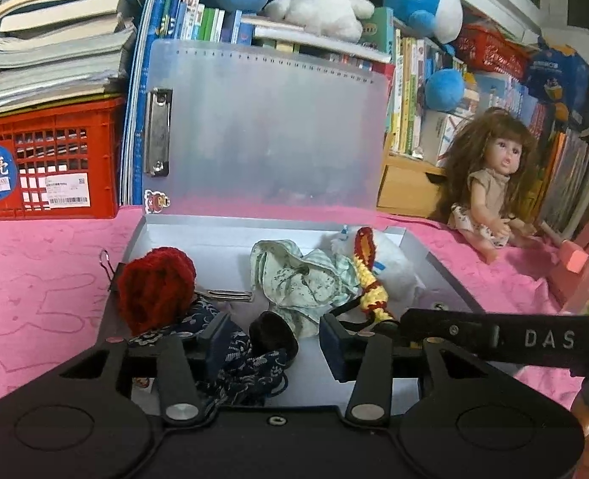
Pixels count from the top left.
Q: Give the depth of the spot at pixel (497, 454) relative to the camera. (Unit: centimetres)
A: 4.0 centimetres
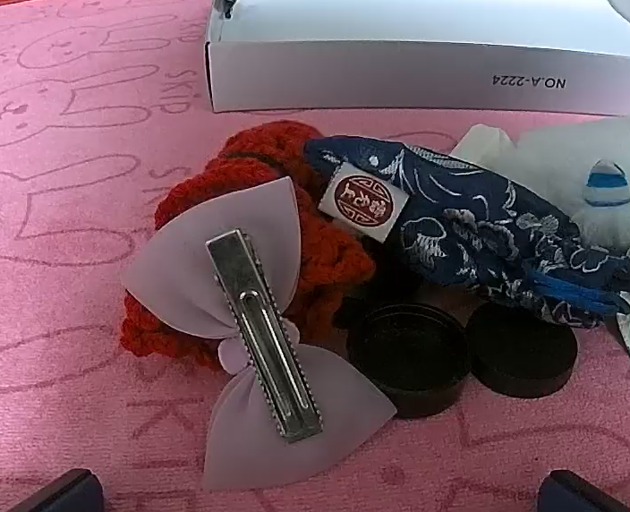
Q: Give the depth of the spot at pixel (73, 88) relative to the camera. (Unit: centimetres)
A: 34.3 centimetres
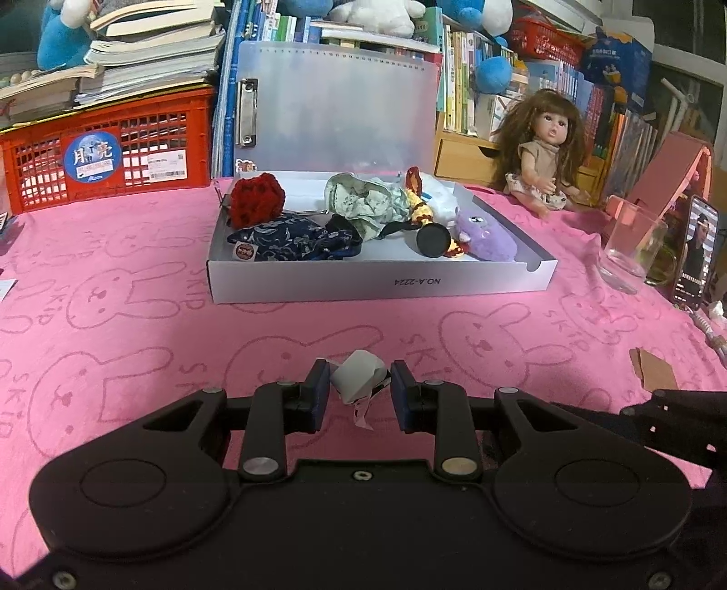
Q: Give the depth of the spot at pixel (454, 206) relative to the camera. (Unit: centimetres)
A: 36.2 centimetres
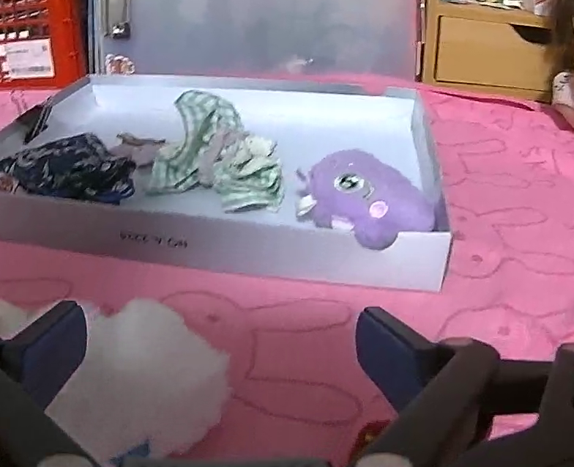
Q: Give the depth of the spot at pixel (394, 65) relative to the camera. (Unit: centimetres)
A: 52.4 centimetres
